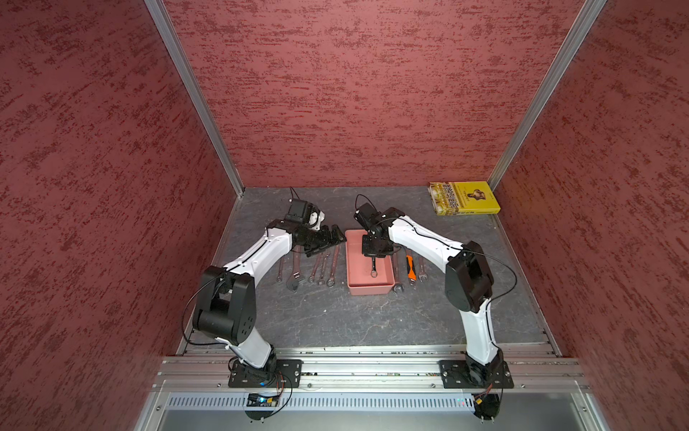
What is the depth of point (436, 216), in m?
1.135
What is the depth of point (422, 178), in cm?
123.1
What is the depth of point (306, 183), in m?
1.254
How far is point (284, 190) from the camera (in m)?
1.236
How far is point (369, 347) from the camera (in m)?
0.810
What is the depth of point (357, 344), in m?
0.810
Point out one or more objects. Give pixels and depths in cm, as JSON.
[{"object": "small open end wrench", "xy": [321, 281], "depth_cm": 93.5}, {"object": "small combination wrench in box", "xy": [279, 279], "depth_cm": 94.3}, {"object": "long silver combination wrench", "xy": [398, 285], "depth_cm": 92.8}, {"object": "yellow cardboard box", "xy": [474, 197], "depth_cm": 116.7}, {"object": "aluminium front rail frame", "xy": [337, 388], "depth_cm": 73.9}]
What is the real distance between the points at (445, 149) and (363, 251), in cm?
59.9
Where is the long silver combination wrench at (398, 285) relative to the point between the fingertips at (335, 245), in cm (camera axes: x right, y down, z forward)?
22.1, 14.5, 3.6
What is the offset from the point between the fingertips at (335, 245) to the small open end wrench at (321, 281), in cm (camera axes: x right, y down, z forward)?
-5.5, 13.5, 4.3
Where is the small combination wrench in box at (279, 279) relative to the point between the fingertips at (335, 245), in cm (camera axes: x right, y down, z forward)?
-20.7, 12.8, 5.2
